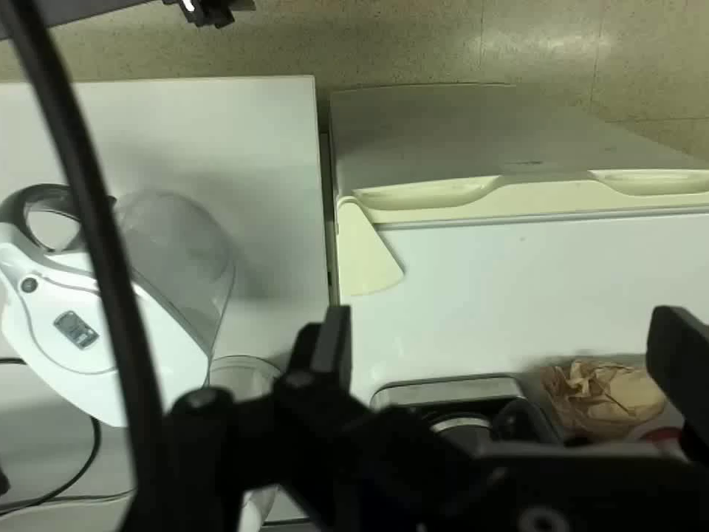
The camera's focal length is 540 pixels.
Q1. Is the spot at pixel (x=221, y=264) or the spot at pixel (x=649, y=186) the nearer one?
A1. spot at pixel (x=649, y=186)

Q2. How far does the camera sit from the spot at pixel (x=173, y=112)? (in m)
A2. 0.681

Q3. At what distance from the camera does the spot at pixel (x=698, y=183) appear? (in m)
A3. 0.599

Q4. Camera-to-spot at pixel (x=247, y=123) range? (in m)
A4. 0.688

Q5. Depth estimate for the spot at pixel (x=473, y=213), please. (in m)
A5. 0.605

